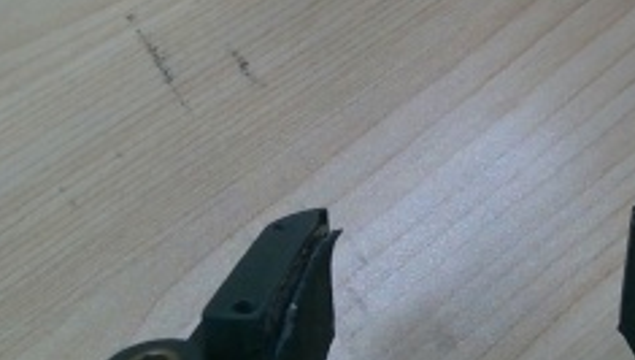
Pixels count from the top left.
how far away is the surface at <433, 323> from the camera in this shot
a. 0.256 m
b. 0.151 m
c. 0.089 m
b.
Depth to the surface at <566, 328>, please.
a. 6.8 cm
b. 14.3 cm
b.
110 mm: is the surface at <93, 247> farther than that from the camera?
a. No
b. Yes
b.
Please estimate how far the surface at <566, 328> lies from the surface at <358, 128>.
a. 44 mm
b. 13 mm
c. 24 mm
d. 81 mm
d.
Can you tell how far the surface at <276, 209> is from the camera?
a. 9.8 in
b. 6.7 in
b.
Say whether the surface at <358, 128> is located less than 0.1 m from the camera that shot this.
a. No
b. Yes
a.
